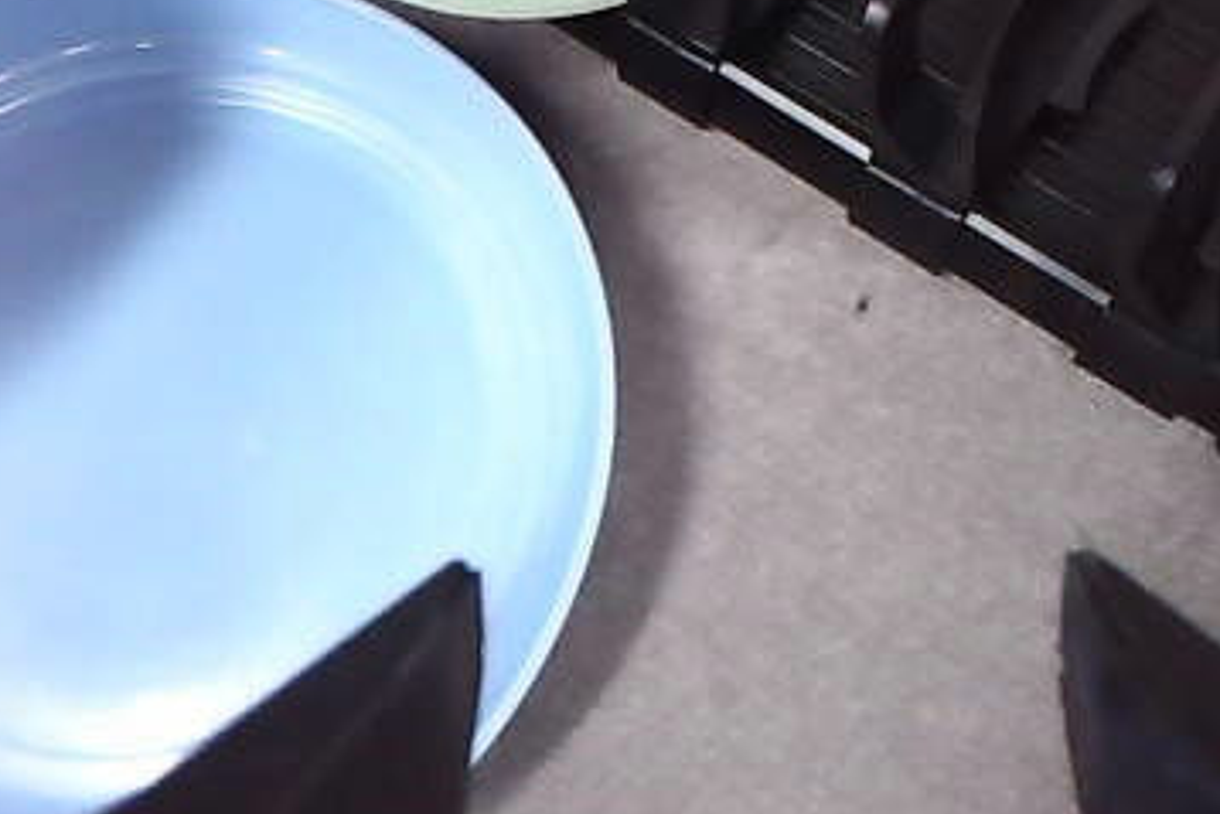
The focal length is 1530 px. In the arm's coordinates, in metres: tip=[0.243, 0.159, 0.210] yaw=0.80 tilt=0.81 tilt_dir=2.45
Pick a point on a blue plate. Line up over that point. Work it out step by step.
Blue plate: pixel (93, 417)
Spot straight below the gripper: (831, 808)
Offset right in the image ≈ -0.149 m
Offset up in the image ≈ 0.073 m
Image right, in the arm's axes = (cos(yaw), sin(yaw)) = (cos(0.80), sin(0.80)) = (0.697, 0.717)
Image up, in the arm's axes = (-sin(yaw), cos(yaw)) = (-0.717, 0.697)
Move = offset right × image right + offset up × image up = -0.149 × (0.697, 0.717) + 0.073 × (-0.717, 0.697) = (-0.156, -0.056) m
Goal = tip + move = (0.243, 0.159) + (-0.156, -0.056) = (0.087, 0.103) m
Distance to move = √((-0.156)² + (-0.056)²) = 0.166 m
Already lined up (within 0.02 m)? 0.166 ≥ 0.02, so no
